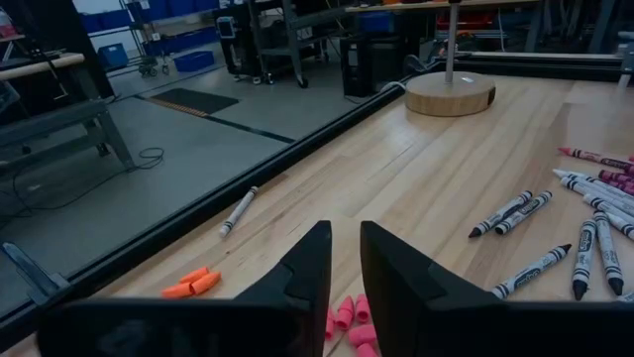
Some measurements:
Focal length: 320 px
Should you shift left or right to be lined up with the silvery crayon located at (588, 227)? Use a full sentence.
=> Measured against the claw, the silvery crayon located at (588, 227) lies right.
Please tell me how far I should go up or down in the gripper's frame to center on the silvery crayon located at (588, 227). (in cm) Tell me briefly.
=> Move 7.0 cm down.
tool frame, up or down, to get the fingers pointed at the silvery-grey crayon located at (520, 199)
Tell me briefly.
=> The gripper should go down.
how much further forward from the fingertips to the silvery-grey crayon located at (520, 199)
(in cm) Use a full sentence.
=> Counting only the direction the gripper points, the silvery-grey crayon located at (520, 199) is ahead of the jaw tips by 18.3 cm.
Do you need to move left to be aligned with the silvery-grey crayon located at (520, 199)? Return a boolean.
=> False
